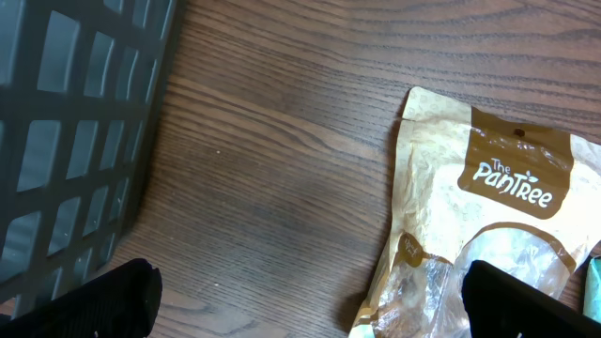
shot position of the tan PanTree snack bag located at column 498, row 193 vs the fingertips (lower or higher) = higher
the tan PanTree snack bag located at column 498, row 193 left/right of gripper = right
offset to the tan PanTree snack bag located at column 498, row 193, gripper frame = 0.127 m to the right, 0.027 m down, 0.098 m forward
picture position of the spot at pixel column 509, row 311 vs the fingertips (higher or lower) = lower
